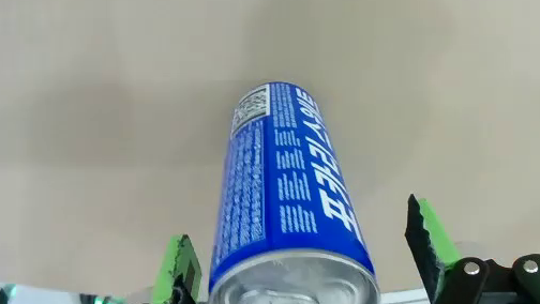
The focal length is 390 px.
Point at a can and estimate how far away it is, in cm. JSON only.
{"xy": [293, 287], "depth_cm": 10.1}
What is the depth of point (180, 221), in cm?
25.3
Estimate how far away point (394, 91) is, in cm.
21.8
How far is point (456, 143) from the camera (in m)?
0.23
